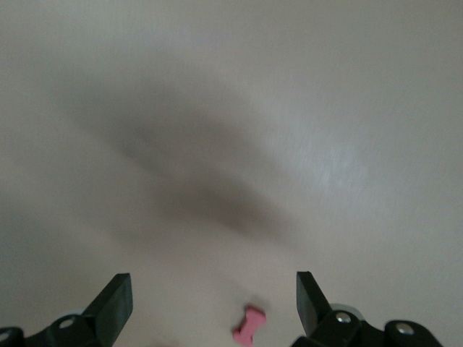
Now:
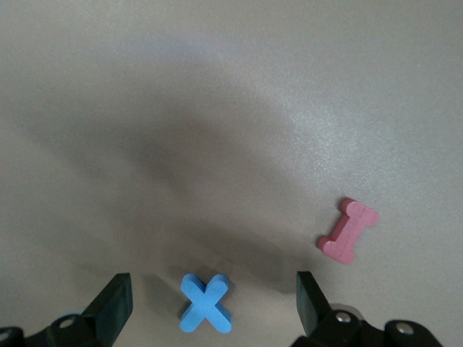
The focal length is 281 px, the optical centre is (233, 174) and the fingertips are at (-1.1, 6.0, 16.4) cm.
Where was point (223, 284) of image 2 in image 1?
out of view
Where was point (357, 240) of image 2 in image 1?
[253, 333]
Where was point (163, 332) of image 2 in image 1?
out of view
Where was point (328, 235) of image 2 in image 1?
[237, 327]
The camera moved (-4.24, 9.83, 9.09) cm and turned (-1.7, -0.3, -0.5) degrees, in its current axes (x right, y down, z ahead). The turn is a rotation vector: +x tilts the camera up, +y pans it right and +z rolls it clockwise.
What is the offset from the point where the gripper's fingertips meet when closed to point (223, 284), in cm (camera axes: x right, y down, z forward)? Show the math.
In image 1: out of view, so can't triangulate
Depth: about 14.7 cm
Right of the camera = (x - centre x) * depth / focal length = (223 - 233) * 14.7 / 281 = -0.5 cm
Down from the camera = (y - centre y) * depth / focal length = (284 - 174) * 14.7 / 281 = 5.8 cm
From the fingertips = (right, down, depth) - fingertips = (-0.5, 5.8, 14.7) - (-1.1, 6.0, 16.4) = (0.6, -0.2, -1.7) cm
Would the fingertips close on that exact spot? yes
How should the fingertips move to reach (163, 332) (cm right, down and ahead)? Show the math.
In image 1: out of view, so can't triangulate
Depth: about 16.3 cm
Right of the camera = (x - centre x) * depth / focal length = (163 - 233) * 16.3 / 281 = -4.1 cm
Down from the camera = (y - centre y) * depth / focal length = (332 - 174) * 16.3 / 281 = 9.2 cm
From the fingertips = (right, down, depth) - fingertips = (-4.1, 9.2, 16.3) - (-1.1, 6.0, 16.4) = (-3.0, 3.2, -0.1) cm
Would the fingertips close on that exact spot? no
